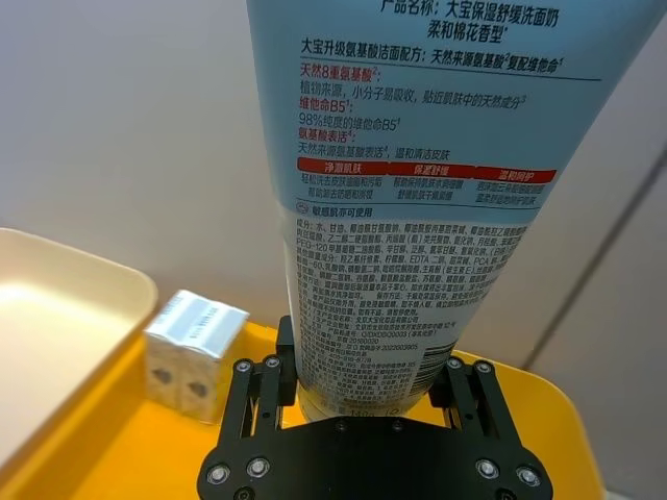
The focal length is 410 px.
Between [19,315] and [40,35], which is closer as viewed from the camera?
[40,35]

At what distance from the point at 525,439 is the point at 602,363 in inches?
4.07

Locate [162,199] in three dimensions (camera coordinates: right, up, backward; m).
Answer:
(-0.163, 0.048, -0.383)

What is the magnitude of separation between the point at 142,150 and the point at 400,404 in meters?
0.326

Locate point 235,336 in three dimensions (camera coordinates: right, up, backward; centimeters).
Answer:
(-8.9, -7.8, -36.5)

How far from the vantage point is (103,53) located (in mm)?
322

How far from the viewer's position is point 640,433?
1.227 feet

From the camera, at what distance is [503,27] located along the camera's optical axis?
2.43 inches

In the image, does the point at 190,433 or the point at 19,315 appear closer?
the point at 190,433

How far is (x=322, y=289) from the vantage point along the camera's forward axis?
0.100 metres

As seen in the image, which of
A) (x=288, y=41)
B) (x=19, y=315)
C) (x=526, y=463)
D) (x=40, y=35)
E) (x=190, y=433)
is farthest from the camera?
(x=19, y=315)

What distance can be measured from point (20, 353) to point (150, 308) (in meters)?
0.152

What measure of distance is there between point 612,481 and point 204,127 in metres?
0.521

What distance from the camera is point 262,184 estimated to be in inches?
13.62

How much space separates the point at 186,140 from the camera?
1.124 feet

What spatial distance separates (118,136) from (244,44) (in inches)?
6.01

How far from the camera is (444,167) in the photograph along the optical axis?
7.7 cm

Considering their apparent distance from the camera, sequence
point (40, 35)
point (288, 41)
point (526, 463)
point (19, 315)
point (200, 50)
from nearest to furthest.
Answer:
1. point (288, 41)
2. point (526, 463)
3. point (200, 50)
4. point (40, 35)
5. point (19, 315)

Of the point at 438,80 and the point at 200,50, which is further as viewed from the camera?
the point at 200,50

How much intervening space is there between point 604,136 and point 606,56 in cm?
23.9

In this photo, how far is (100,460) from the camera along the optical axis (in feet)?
1.144

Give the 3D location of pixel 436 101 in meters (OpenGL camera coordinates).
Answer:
(0.017, 0.025, -0.068)

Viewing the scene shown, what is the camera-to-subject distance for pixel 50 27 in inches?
12.69
